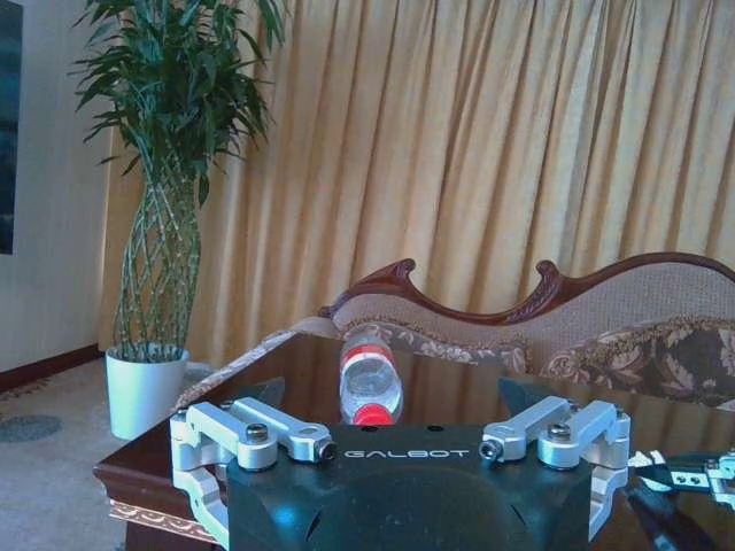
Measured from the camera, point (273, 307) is 2.53 metres away.
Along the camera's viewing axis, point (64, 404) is 2.07 metres out.
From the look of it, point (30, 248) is 2.15 metres from the camera.
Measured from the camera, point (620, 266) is 1.76 metres away.
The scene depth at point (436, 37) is 2.29 metres.
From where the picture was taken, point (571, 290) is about 1.82 metres away.
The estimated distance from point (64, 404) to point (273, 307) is 1.07 metres.
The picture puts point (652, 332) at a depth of 1.53 metres.
